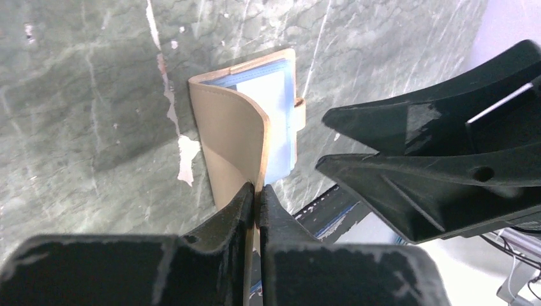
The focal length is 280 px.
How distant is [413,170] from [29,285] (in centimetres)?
15.0

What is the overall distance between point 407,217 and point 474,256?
0.993 metres

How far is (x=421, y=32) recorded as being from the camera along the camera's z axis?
343 millimetres

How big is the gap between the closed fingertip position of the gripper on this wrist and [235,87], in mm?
65

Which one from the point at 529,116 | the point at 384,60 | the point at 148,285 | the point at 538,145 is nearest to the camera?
the point at 148,285

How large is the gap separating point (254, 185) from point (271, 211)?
0.119 ft

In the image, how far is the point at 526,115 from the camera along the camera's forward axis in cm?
14.7

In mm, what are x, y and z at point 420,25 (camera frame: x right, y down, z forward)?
(183, -157, 333)

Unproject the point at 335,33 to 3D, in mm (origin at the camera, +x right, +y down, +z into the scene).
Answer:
(56, -102, 230)

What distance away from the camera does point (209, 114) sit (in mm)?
153

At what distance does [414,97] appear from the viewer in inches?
6.77

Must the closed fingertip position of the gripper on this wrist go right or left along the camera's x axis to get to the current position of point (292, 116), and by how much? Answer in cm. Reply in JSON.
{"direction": "right", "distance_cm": 2.4}

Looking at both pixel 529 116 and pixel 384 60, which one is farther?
pixel 384 60

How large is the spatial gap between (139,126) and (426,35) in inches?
14.62

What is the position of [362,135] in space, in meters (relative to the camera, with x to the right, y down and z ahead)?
(0.066, -0.014, 0.195)

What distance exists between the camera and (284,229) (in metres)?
0.085

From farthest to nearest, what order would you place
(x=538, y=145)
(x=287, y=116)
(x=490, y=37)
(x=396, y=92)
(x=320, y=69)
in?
(x=490, y=37), (x=396, y=92), (x=320, y=69), (x=287, y=116), (x=538, y=145)

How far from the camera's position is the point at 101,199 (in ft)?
0.496

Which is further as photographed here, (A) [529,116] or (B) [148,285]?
(A) [529,116]

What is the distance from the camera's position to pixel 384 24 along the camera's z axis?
10.89 inches

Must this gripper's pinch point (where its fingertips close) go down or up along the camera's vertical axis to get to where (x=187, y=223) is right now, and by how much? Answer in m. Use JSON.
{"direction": "down", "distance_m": 0.033}

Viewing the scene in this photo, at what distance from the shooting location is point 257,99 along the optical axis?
7.23 inches

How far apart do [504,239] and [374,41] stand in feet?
2.188

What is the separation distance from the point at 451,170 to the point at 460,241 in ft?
3.337

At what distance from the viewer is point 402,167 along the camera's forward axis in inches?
5.65

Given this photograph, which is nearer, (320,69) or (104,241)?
(104,241)

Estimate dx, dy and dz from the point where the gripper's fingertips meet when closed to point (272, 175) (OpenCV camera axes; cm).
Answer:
(0.8, 0.0, 7.7)
